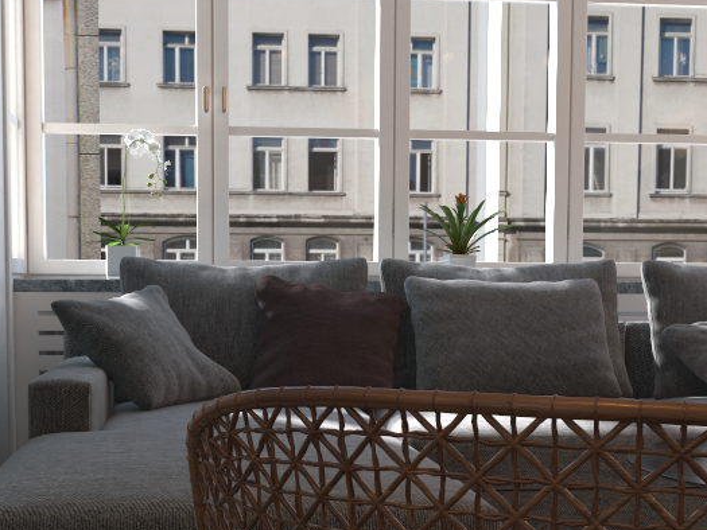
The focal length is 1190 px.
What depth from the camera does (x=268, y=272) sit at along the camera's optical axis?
3953 millimetres

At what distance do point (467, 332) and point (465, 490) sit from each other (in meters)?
2.94

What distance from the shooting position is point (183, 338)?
3.61 metres

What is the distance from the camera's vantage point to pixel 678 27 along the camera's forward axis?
53.0 meters

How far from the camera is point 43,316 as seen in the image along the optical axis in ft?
13.5

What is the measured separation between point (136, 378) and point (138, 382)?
0.01 metres

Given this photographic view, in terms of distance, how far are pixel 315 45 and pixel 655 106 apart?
16.8 meters

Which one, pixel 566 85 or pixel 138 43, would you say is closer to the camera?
pixel 566 85

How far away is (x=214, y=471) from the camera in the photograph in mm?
1014

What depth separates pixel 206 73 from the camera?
4.51 metres

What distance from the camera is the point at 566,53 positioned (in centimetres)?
471

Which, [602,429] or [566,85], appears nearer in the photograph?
[602,429]

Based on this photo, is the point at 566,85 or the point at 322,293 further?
the point at 566,85

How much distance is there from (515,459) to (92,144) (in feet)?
201

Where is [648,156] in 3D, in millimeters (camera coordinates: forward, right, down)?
(53200, 12887, -4675)

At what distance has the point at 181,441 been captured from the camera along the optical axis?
8.59 ft

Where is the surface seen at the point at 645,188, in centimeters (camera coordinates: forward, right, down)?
(5319, 1280, -328)

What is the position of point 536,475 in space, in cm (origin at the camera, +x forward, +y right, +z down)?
(309, 48, 55)

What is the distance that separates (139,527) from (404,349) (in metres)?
1.98

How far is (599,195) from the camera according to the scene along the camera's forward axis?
177ft

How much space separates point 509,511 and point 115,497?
134 cm

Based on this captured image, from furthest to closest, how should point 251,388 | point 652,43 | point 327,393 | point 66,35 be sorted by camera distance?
1. point 66,35
2. point 652,43
3. point 251,388
4. point 327,393

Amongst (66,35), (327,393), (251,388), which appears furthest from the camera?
(66,35)
